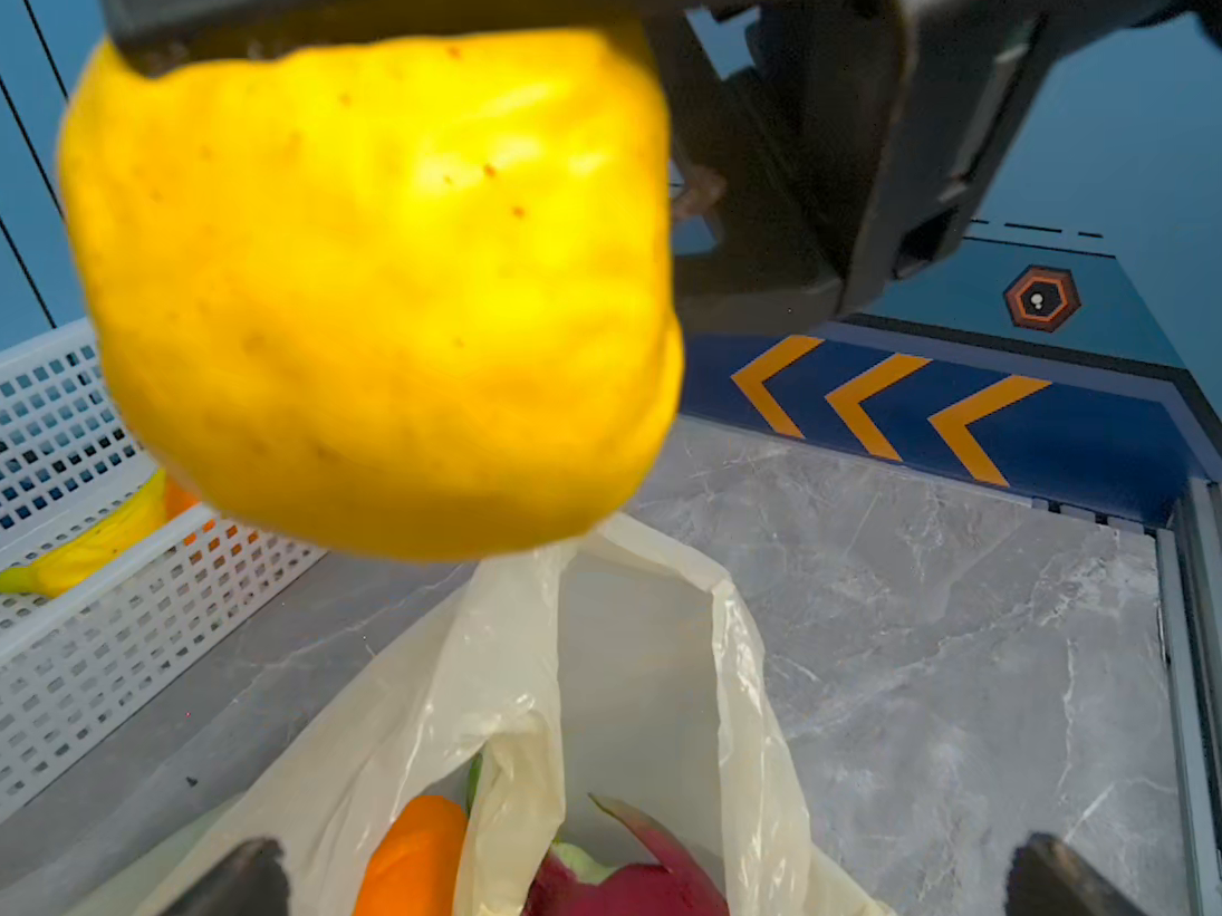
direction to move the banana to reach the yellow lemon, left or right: right
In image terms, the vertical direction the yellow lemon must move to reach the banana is down.
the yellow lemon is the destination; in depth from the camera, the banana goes closer
